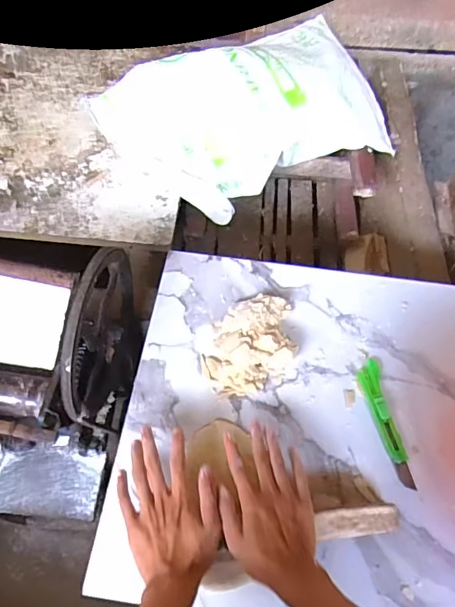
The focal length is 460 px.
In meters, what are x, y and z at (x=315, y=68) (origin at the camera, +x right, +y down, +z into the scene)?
(0.212, -0.562, 1.106)

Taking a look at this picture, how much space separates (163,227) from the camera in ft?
3.537

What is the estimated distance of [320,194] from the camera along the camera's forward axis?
1.382m

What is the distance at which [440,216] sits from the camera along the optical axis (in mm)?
1090

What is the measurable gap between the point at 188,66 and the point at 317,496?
965 mm

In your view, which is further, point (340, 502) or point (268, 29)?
point (268, 29)

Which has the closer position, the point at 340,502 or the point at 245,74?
the point at 340,502

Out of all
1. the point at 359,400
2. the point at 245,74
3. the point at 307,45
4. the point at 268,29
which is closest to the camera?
the point at 359,400

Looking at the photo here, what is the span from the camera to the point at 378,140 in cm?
116.8

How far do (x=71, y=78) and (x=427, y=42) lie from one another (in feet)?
3.754

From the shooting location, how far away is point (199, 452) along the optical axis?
1.988 feet

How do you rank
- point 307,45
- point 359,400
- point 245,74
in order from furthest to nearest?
point 307,45, point 245,74, point 359,400

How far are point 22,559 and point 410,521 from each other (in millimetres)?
1124

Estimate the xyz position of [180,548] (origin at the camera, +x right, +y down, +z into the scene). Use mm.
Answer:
(-51, 263, 496)

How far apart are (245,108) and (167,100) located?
194 millimetres

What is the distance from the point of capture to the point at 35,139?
3.976 feet

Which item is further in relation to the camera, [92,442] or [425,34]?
[425,34]

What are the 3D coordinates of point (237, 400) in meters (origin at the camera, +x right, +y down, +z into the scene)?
(0.014, 0.136, 0.647)

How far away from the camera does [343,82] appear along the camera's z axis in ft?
3.690

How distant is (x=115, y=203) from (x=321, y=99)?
558mm

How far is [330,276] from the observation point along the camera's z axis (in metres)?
0.767

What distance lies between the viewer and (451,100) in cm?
160.7

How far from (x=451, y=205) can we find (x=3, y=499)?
3.610 feet
